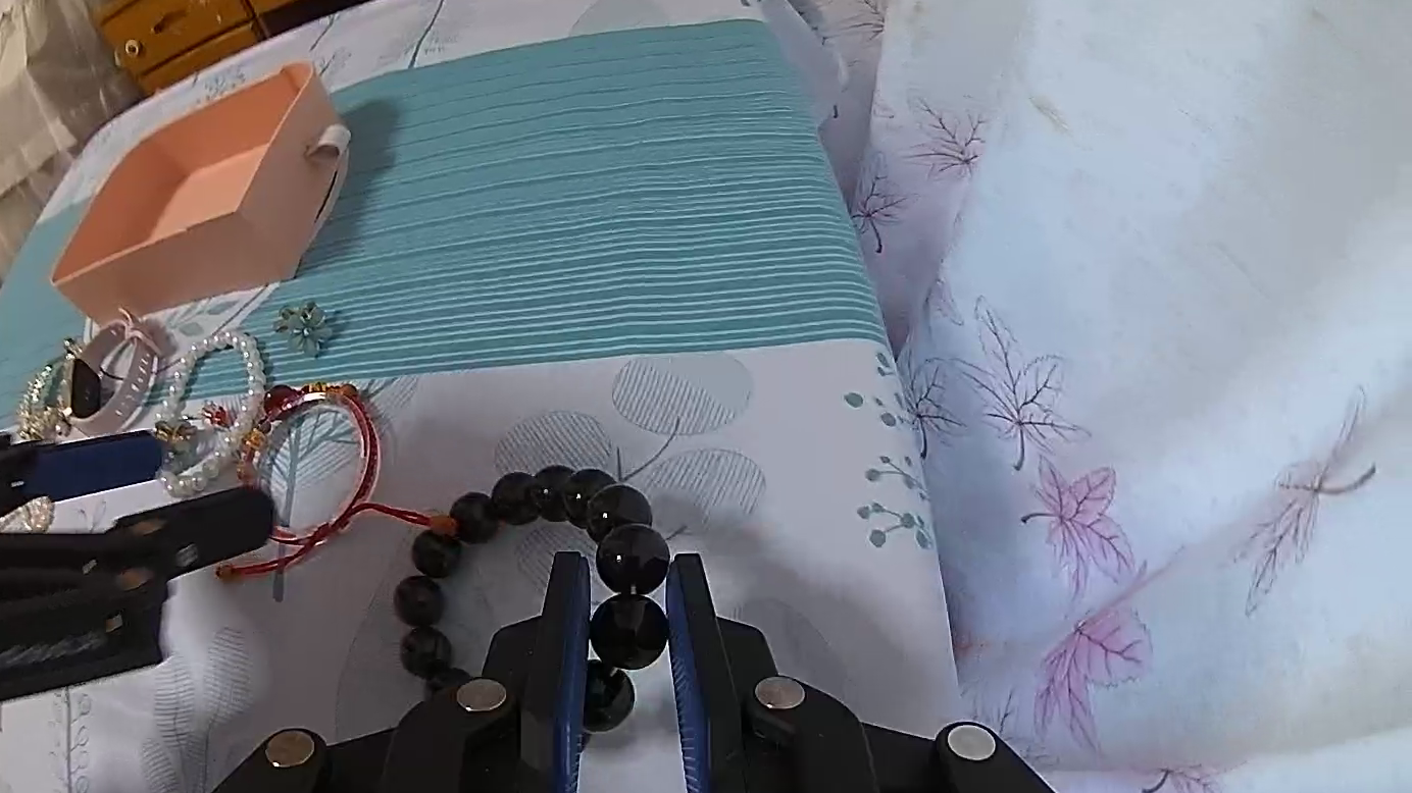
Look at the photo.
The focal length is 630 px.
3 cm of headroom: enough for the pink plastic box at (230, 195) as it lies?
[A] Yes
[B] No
B

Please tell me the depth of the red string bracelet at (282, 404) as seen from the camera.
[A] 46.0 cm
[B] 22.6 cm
B

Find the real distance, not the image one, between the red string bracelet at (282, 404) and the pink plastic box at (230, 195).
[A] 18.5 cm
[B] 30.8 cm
A

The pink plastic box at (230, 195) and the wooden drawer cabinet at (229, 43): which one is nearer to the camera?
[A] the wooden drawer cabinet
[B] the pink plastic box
B

